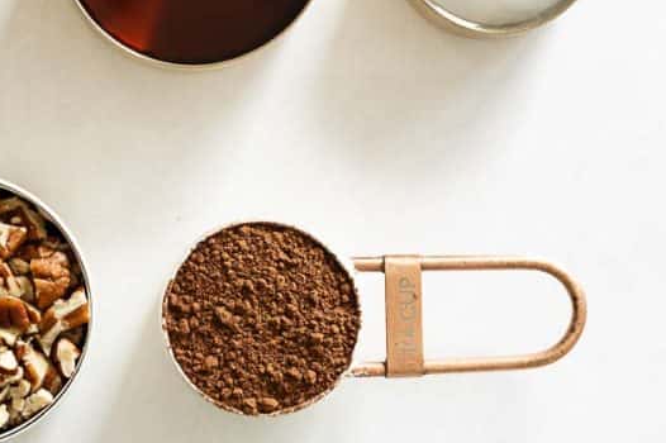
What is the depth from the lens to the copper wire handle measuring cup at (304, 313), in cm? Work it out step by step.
Edge pixels: (161, 318), (585, 318)
Real size across the view ≈ 11.6 cm
Apparent size = 585 - 161 = 424 px
Focal length ≈ 2630 px
Distance = focal length * real size / apparent size = 2630 * 11.6 / 424 = 72.0 cm
